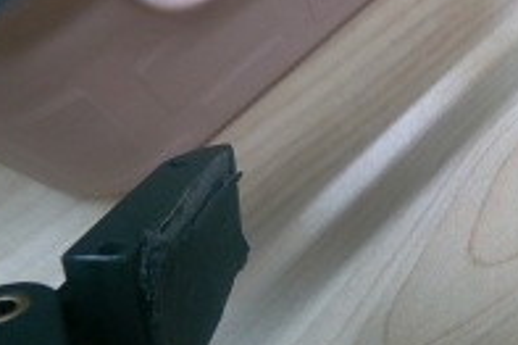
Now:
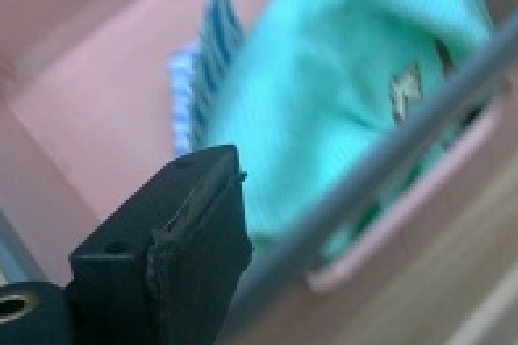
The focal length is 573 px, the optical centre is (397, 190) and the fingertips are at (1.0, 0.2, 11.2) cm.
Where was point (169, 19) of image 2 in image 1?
out of view
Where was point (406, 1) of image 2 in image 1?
out of view
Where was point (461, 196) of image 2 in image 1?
out of view
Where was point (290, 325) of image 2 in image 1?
[117, 74]
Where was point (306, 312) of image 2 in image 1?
[135, 42]
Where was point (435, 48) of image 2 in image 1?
out of view
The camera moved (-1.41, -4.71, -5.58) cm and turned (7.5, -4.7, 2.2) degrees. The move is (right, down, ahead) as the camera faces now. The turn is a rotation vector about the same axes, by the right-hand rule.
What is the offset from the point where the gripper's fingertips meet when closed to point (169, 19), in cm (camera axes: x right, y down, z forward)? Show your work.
In image 1: out of view, so can't triangulate
Depth ≈ 31.8 cm
Right of the camera = (x - centre x) * depth / focal length = (169 - 397) * 31.8 / 573 = -12.7 cm
Down from the camera = (y - centre y) * depth / focal length = (19 - 190) * 31.8 / 573 = -9.5 cm
From the fingertips = (right, down, depth) - fingertips = (-12.7, -9.5, 31.8) - (1.0, 0.2, 11.2) = (-13.7, -9.7, 20.6) cm
Would the fingertips close on that exact spot? no
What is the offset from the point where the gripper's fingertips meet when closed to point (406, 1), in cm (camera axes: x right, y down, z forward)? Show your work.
In image 1: out of view, so can't triangulate
Depth ≈ 20.6 cm
Right of the camera = (x - centre x) * depth / focal length = (406 - 397) * 20.6 / 573 = 0.3 cm
Down from the camera = (y - centre y) * depth / focal length = (1 - 190) * 20.6 / 573 = -6.8 cm
From the fingertips = (right, down, depth) - fingertips = (0.3, -6.8, 20.6) - (1.0, 0.2, 11.2) = (-0.7, -7.0, 9.4) cm
Would the fingertips close on that exact spot? no
